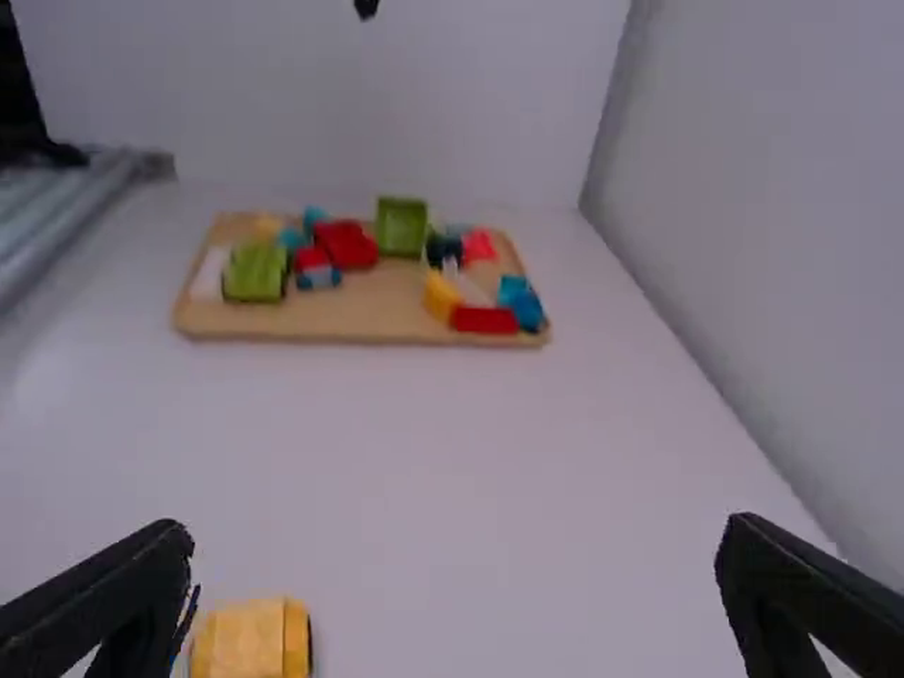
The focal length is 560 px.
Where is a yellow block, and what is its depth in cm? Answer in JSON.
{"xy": [441, 295], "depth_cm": 57.5}
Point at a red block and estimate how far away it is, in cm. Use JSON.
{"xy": [469, 318], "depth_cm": 56.4}
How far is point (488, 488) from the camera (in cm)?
41.4
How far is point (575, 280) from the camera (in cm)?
70.8
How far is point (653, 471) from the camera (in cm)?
45.3
